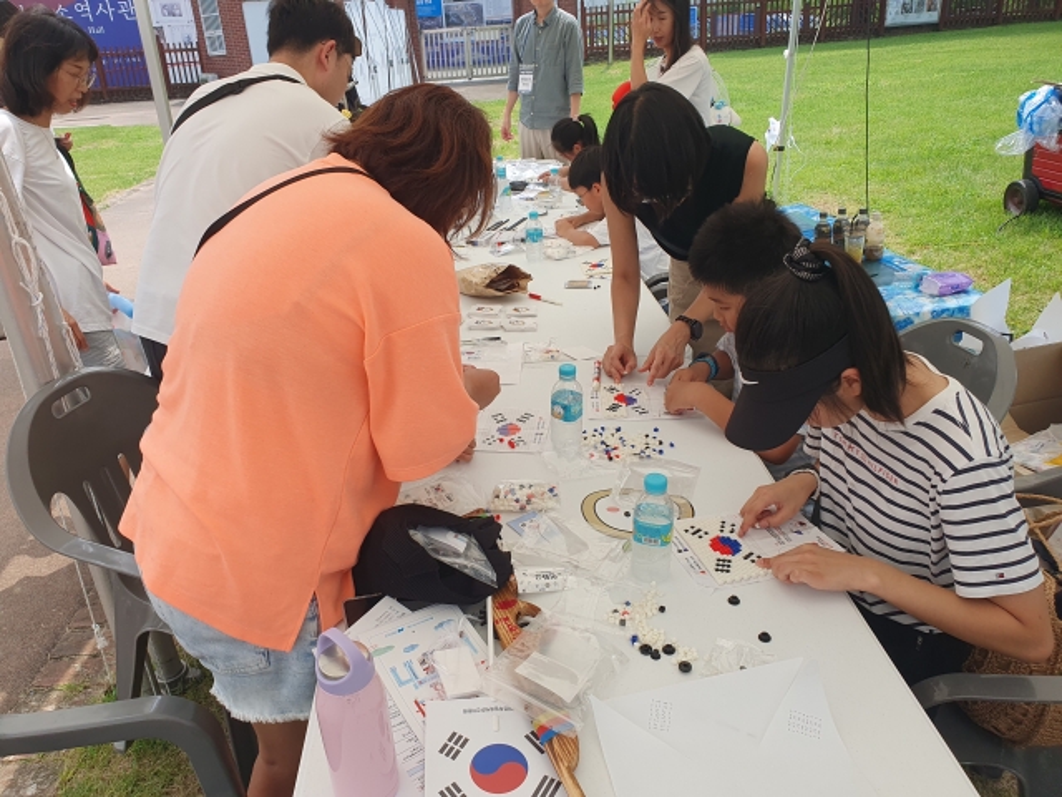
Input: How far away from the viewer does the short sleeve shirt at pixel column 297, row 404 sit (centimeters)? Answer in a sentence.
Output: Along the camera's viewing axis, the short sleeve shirt at pixel column 297, row 404 is 117.6 centimeters out.
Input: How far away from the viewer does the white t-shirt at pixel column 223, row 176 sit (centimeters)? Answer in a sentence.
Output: Along the camera's viewing axis, the white t-shirt at pixel column 223, row 176 is 193.2 centimeters out.
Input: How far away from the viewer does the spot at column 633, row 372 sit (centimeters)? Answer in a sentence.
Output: Along the camera's viewing axis, the spot at column 633, row 372 is 216.2 centimeters out.
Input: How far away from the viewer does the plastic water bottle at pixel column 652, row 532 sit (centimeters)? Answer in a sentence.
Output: Along the camera's viewing axis, the plastic water bottle at pixel column 652, row 532 is 140.8 centimeters out.
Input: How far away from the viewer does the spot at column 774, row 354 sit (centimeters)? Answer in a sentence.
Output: Along the camera's viewing axis, the spot at column 774, row 354 is 134.3 centimeters out.
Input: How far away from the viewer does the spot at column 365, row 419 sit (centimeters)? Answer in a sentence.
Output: Along the camera's viewing axis, the spot at column 365, row 419 is 124.6 centimeters out.
